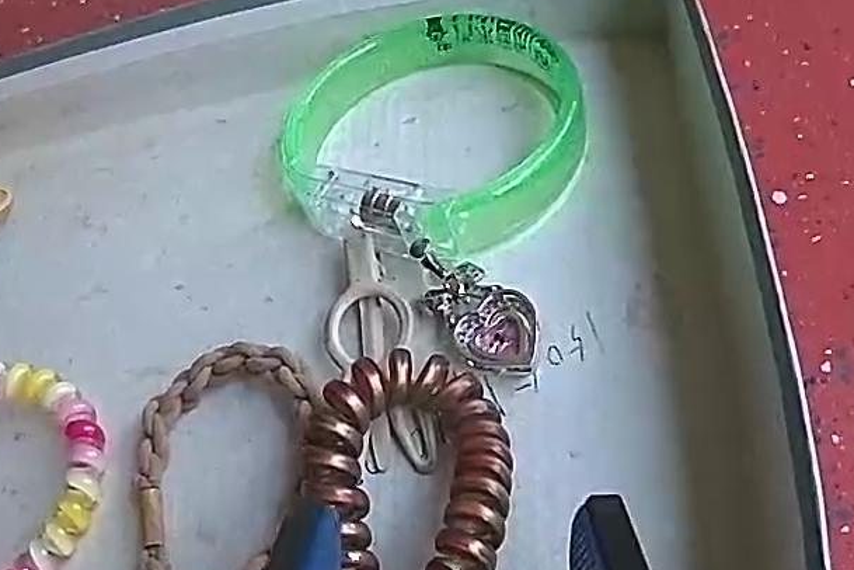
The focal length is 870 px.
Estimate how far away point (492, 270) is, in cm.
19.0
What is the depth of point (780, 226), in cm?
18.5
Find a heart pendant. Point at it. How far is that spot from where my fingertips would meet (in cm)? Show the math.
Where the fingertips would meet: pixel (455, 546), depth ≈ 12.9 cm
Heart pendant: pixel (499, 333), depth ≈ 17.4 cm
Ahead = object depth − fingertip depth = 17.4 − 12.9 = 4.5 cm
Right of the fingertips ≈ 0.9 cm
Down from the fingertips ≈ -3.1 cm
Total distance = √(ahead² + right² + down²) = √(4.5² + 0.9² + (-3.1)²) = 5.5 cm
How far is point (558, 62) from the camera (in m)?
0.200
